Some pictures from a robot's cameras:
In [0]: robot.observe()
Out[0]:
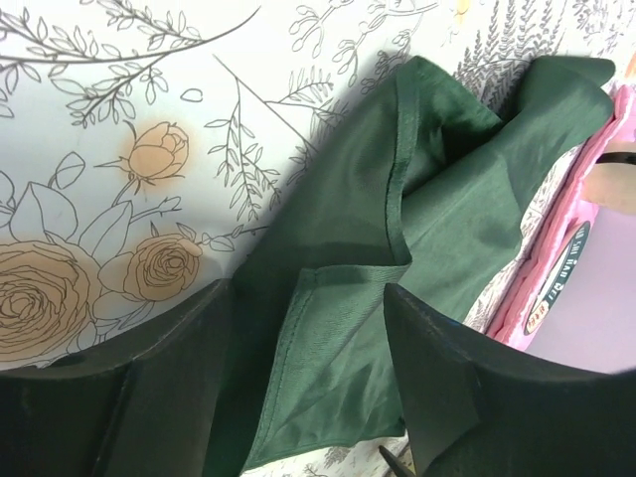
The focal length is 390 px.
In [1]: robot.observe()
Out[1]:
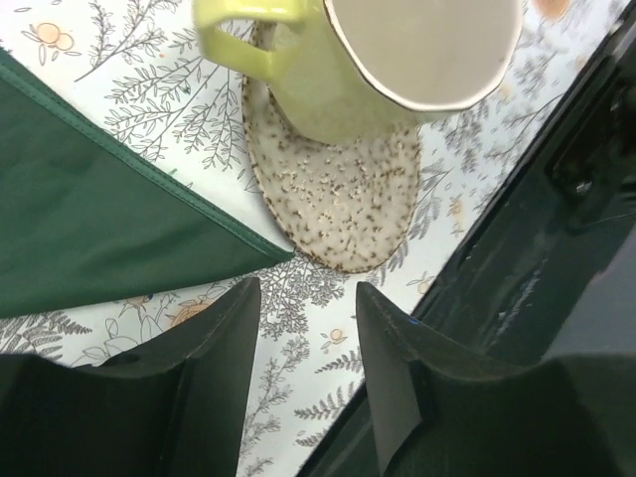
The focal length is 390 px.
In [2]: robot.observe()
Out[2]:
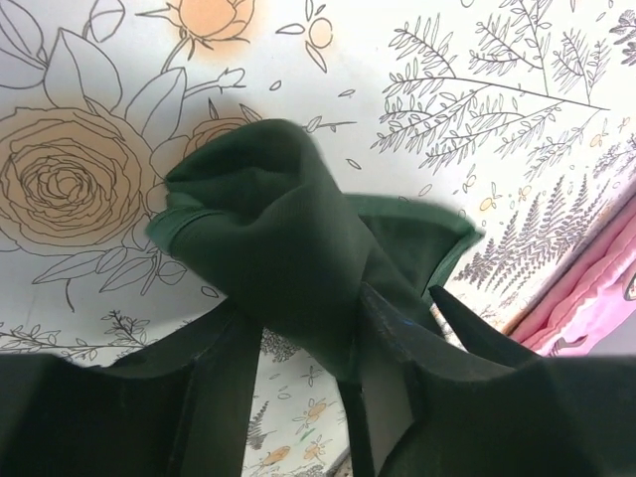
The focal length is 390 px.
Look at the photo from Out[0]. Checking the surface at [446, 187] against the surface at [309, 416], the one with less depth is the surface at [446, 187].
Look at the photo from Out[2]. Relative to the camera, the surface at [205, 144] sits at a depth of 10.8 centimetres.
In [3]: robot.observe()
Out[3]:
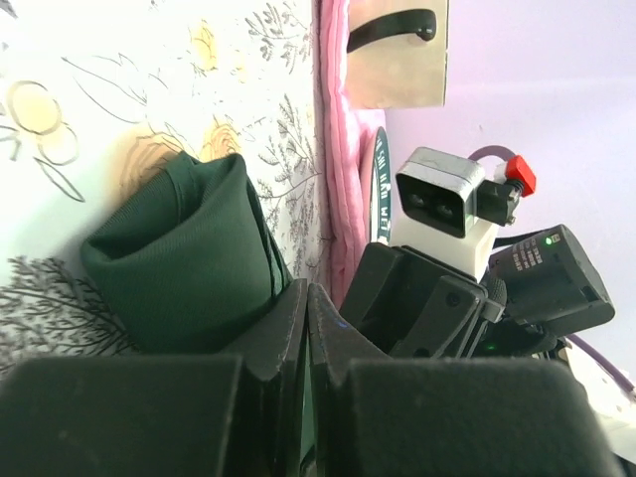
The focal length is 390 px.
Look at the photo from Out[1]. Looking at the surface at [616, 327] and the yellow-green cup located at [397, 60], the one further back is the surface at [616, 327].
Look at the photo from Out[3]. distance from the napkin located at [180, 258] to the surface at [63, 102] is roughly 4.2 centimetres
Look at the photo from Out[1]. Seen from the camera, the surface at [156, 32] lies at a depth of 21.1 centimetres.
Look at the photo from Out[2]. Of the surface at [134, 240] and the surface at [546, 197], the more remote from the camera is the surface at [546, 197].
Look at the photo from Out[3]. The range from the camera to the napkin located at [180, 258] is 8.9 centimetres.
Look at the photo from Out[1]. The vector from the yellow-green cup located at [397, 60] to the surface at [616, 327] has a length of 34.6 centimetres.
